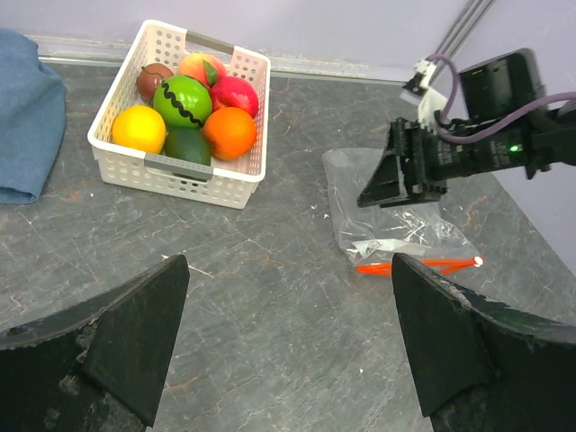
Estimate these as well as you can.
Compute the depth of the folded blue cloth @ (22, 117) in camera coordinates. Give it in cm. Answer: 43.8 centimetres
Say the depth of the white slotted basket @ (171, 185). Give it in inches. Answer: 18.2 inches
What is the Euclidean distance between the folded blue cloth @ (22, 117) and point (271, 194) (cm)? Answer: 33.8 centimetres
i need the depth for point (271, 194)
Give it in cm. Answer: 54.7 centimetres
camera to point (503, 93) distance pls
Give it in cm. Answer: 35.0 centimetres
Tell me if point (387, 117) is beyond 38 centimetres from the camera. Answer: Yep
